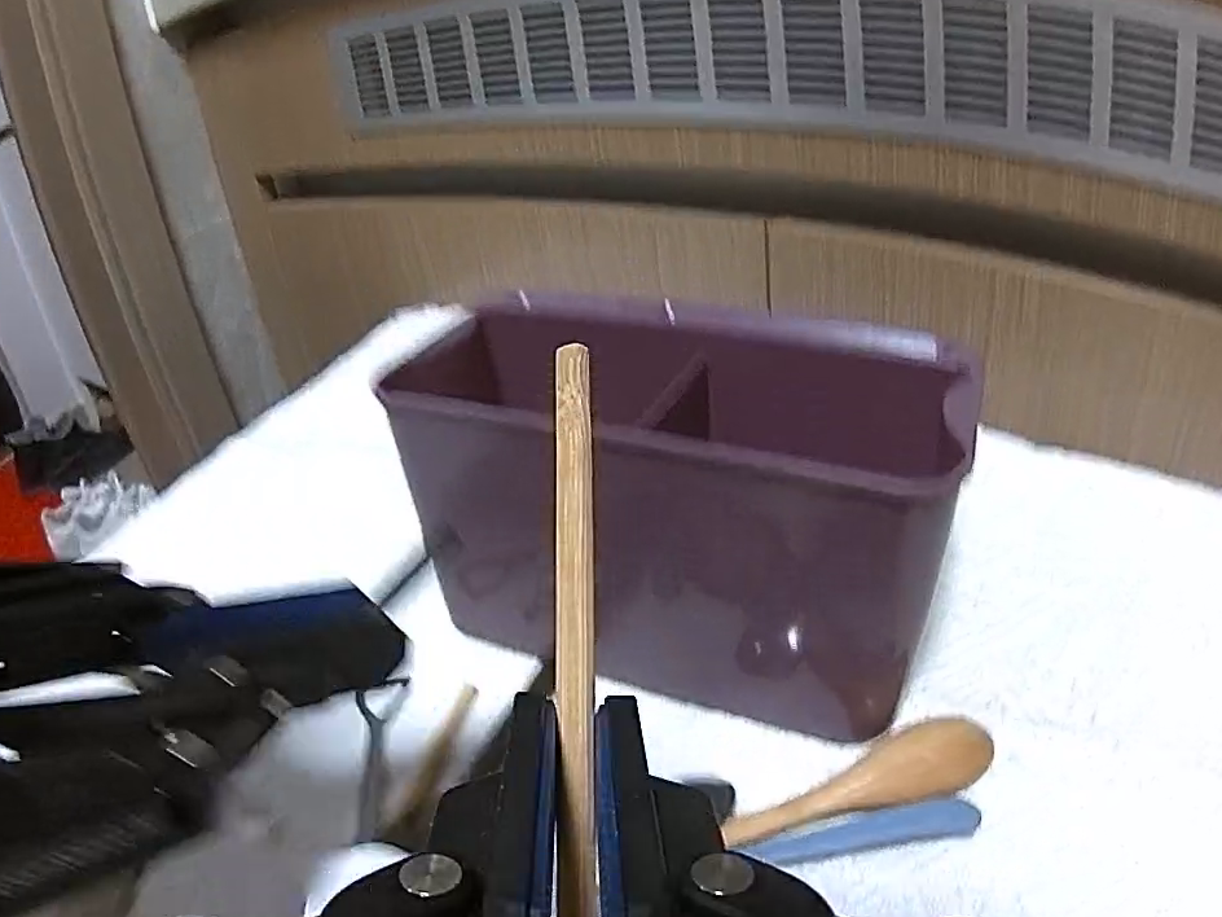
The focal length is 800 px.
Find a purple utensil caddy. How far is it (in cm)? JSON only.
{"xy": [684, 525], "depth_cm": 23.4}
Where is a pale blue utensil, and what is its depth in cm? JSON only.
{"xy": [878, 829], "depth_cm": 21.8}
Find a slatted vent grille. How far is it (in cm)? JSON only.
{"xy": [852, 71], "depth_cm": 31.6}
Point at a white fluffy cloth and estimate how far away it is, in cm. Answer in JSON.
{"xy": [1137, 667], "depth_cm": 24.4}
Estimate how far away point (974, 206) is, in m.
0.327
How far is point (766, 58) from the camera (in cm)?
33.5
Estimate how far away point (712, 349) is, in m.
0.282
